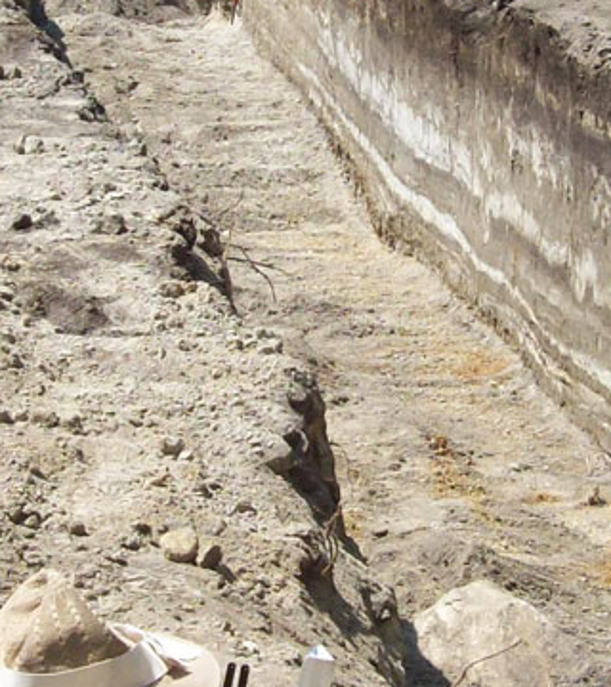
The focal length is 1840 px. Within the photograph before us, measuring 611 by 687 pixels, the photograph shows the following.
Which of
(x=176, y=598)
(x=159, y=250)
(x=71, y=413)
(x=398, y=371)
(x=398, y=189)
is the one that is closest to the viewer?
(x=176, y=598)

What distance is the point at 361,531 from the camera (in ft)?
18.9

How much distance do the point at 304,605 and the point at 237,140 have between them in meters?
6.65

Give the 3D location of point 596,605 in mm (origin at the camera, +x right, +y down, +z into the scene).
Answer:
(838, 753, 5341)

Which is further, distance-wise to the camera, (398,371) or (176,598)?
(398,371)

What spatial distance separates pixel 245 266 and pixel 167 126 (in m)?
2.56

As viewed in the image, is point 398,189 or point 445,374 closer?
point 445,374

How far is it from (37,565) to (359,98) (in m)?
6.03

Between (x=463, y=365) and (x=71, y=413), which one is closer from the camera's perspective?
(x=71, y=413)

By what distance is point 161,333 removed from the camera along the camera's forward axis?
5322 millimetres

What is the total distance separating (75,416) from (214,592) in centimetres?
94

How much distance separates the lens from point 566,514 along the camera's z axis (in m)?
6.00

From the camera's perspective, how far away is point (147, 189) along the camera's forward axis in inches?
258

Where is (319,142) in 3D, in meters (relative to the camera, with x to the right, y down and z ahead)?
(0.08, -1.14, 10.37)

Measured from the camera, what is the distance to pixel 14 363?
16.5 ft

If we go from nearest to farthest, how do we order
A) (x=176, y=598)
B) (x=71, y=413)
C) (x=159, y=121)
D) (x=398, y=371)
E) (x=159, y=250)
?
(x=176, y=598)
(x=71, y=413)
(x=159, y=250)
(x=398, y=371)
(x=159, y=121)

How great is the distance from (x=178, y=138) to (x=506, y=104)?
3459 mm

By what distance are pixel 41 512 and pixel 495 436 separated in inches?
106

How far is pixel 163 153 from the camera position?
10.0 meters

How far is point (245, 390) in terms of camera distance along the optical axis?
4931mm

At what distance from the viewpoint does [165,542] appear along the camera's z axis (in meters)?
4.11

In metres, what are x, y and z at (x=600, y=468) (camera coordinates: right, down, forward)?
(1.01, 0.43, 6.31)

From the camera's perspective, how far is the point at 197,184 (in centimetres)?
954
